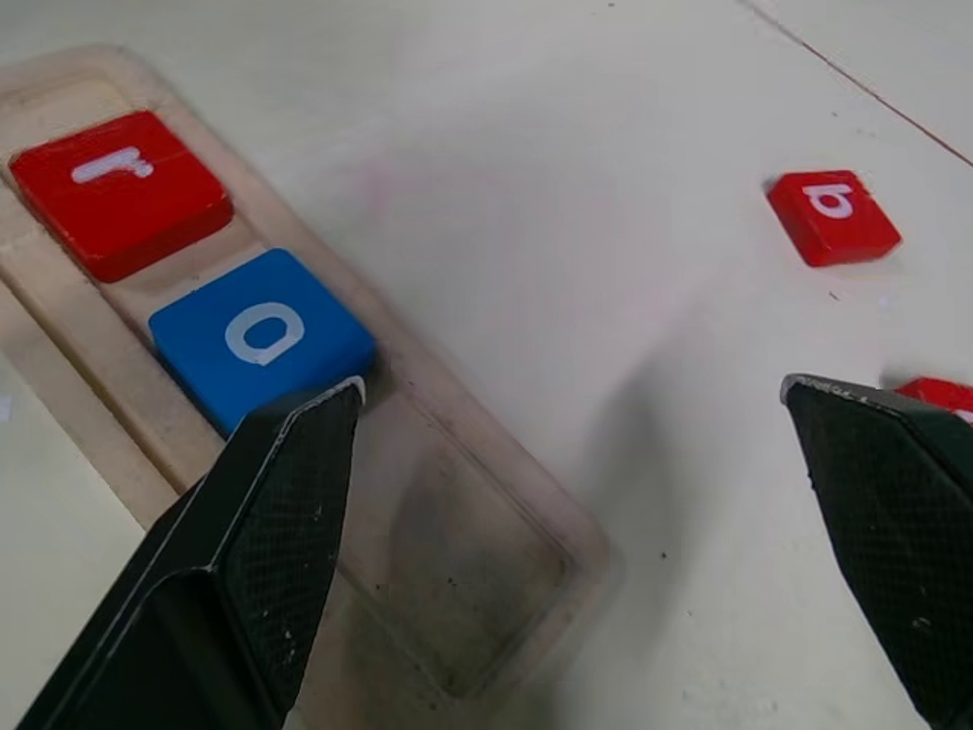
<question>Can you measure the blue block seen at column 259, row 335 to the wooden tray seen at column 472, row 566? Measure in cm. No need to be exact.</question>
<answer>The direct distance between the blue block seen at column 259, row 335 and the wooden tray seen at column 472, row 566 works out to 6 cm.</answer>
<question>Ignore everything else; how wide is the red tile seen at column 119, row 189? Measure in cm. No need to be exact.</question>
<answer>The real width of the red tile seen at column 119, row 189 is roughly 3 cm.</answer>
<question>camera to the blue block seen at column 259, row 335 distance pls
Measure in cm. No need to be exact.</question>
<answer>The camera is separated from the blue block seen at column 259, row 335 by 12 cm.</answer>
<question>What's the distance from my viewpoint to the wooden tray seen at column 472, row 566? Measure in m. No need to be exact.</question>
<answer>Along the camera's viewing axis, the wooden tray seen at column 472, row 566 is 0.12 m out.</answer>
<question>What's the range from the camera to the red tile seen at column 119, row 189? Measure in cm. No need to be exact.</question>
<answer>Looking through the camera, the red tile seen at column 119, row 189 is about 13 cm away.</answer>
